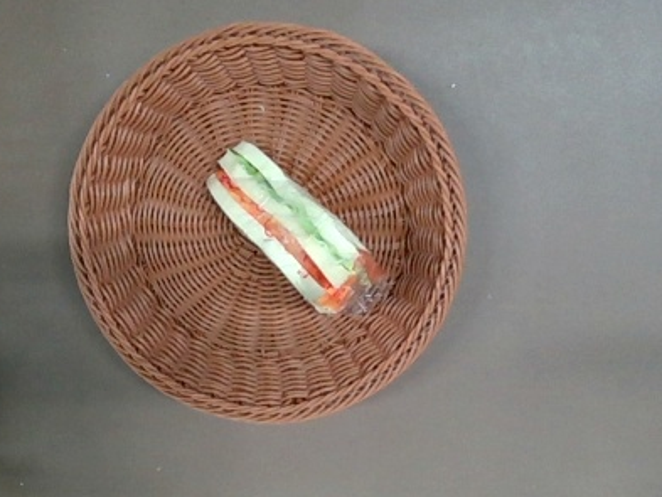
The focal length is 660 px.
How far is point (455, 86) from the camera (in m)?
0.491
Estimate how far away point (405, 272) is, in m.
0.514
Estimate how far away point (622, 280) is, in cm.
52.0
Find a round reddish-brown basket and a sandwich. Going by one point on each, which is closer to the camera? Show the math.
Round reddish-brown basket: pixel (137, 310), depth ≈ 53.1 cm
Sandwich: pixel (295, 231), depth ≈ 43.1 cm
Depths: 43.1 < 53.1
Closer to the camera: sandwich
